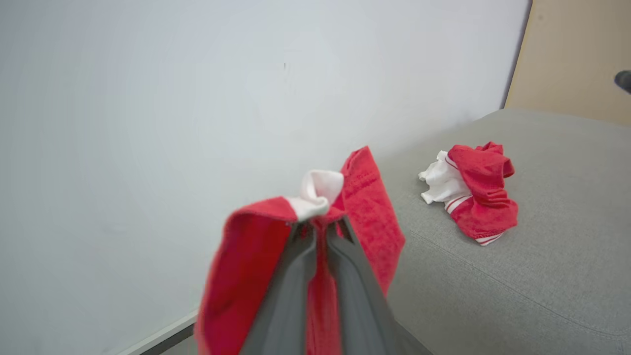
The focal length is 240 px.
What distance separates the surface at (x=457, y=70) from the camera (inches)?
That's 37.0 in.
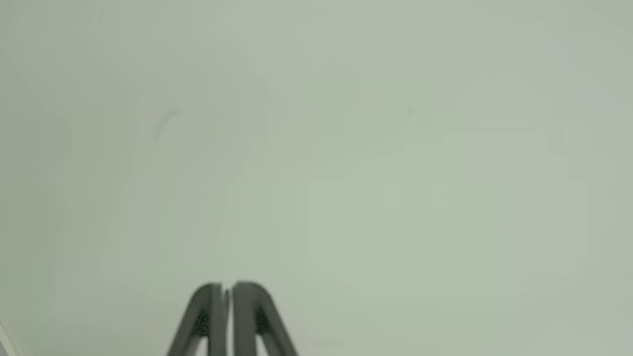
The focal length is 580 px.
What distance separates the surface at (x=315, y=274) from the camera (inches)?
That's 27.0 in.
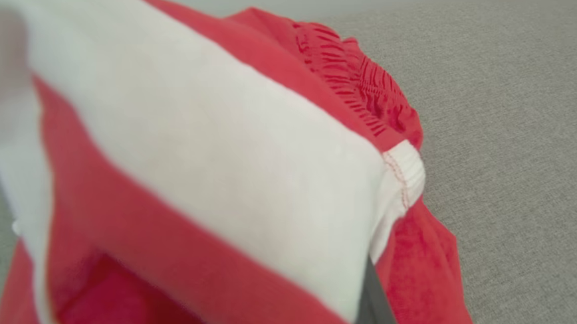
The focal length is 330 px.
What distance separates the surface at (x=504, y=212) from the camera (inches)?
That's 6.4 in.
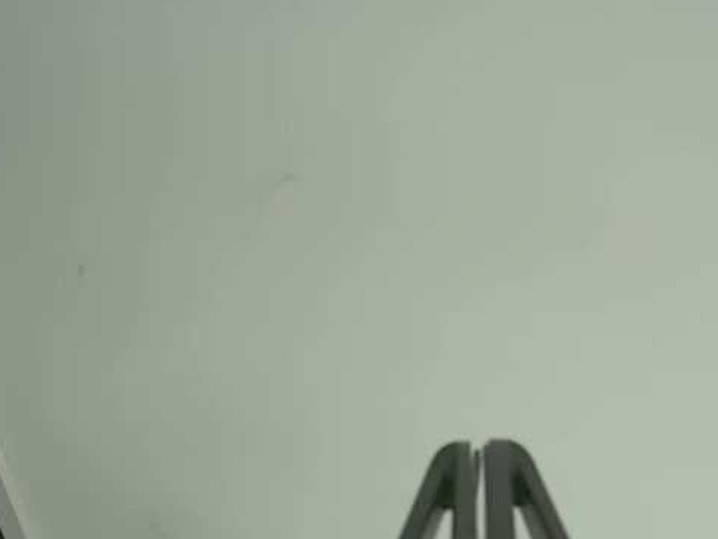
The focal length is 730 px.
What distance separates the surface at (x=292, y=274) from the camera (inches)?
That's 25.0 in.
